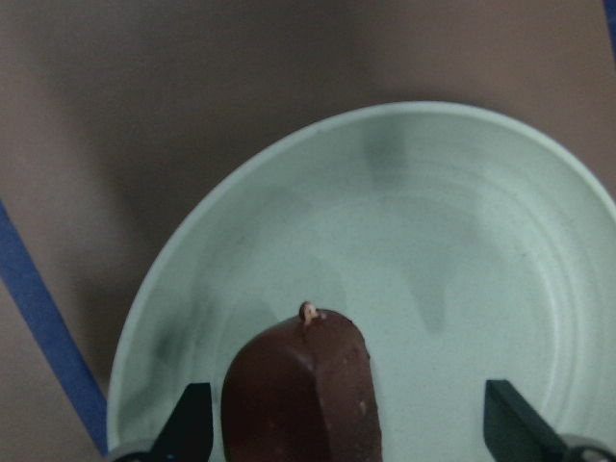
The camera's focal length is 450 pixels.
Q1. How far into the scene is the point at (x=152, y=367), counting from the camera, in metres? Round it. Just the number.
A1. 0.14

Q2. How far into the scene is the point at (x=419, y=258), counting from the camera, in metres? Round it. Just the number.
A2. 0.17

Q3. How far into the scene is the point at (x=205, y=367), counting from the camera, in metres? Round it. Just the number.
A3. 0.15

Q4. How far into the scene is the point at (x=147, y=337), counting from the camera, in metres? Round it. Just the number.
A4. 0.13

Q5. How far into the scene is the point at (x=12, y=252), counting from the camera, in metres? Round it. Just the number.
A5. 0.14

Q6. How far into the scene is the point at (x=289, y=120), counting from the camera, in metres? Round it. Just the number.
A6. 0.15

